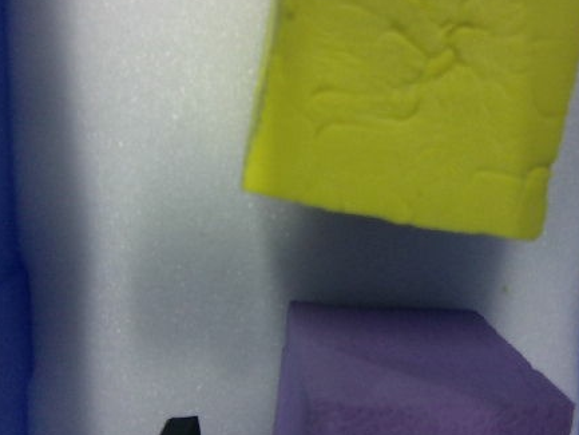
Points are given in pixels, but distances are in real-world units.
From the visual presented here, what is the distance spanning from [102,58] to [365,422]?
0.12m

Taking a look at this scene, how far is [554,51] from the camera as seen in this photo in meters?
0.12

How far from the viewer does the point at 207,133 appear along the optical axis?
17.6cm

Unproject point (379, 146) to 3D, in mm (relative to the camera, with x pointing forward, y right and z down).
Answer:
(119, 17, -14)

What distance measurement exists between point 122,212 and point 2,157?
0.109 feet

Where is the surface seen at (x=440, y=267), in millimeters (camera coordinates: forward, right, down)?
(189, 47, 15)

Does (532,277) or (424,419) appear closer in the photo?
(424,419)

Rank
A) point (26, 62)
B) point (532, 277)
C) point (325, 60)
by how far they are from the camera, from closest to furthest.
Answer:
point (325, 60)
point (26, 62)
point (532, 277)

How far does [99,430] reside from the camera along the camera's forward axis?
0.623ft

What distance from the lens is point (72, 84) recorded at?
0.17 meters

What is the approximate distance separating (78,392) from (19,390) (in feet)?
0.05

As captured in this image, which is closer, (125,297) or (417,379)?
(417,379)

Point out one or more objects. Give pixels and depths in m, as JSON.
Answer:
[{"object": "yellow block", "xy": [421, 60], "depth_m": 0.117}, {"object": "purple block", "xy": [421, 422], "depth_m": 0.129}]

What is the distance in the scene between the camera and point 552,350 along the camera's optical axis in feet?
0.64

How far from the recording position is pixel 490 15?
0.12 meters

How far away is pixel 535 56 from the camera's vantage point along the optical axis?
11.8 centimetres

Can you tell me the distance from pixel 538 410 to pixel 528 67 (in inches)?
2.85

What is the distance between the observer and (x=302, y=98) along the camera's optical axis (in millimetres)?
118
